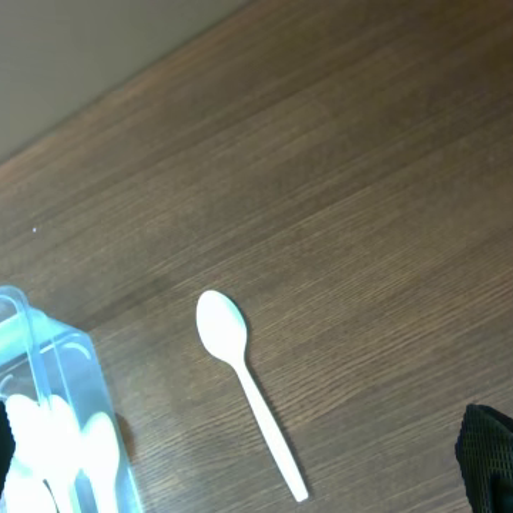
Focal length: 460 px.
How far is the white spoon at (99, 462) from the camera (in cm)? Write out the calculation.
Actual span ≈ 2.7 cm
Opposite edges: (83, 462), (118, 462)
Span in pixels = 118 - 83 = 35 px
Distance from the camera = focal length × actual span / span in pixels = 460 × 2.7 / 35 = 35.5 cm
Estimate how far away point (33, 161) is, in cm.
49.5
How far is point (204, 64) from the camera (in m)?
0.477
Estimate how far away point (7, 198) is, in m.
0.486
